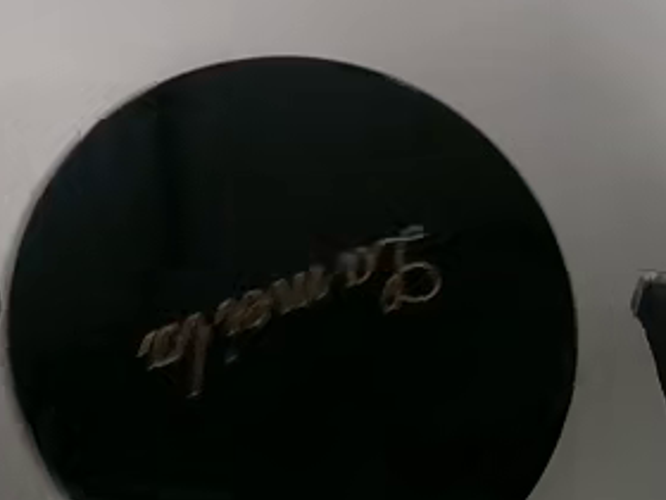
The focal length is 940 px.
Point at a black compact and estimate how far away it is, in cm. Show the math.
Position in the image: (293, 322)
Edge pixels: (10, 333), (574, 333)
Apparent span = 574 - 10 = 564 px
Real span ≈ 5.4 cm
Depth = focal length * real span / apparent span = 940 * 5.4 / 564 = 9.0 cm
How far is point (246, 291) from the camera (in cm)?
9.0
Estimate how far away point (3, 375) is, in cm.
10.7
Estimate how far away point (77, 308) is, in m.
0.09
